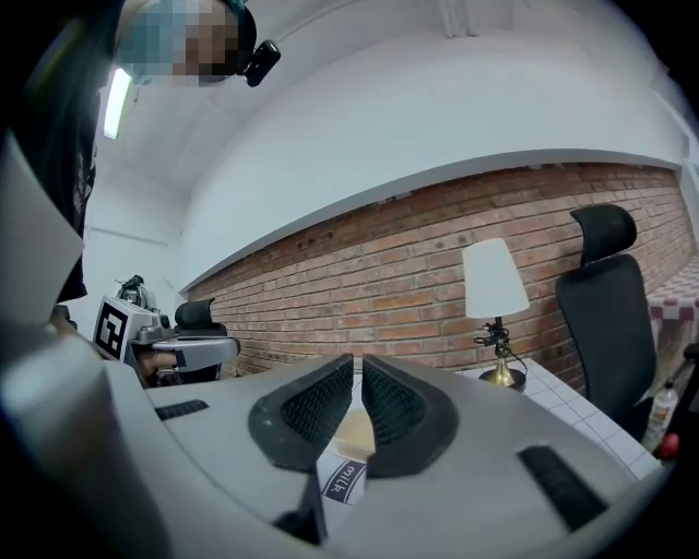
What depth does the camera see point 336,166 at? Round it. 0.62 metres.
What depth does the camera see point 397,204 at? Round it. 0.64 metres.
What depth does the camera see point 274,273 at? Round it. 0.90 metres.
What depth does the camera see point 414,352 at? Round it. 0.55 metres.
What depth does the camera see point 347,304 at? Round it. 0.69 metres.
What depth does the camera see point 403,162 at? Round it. 0.50 metres.
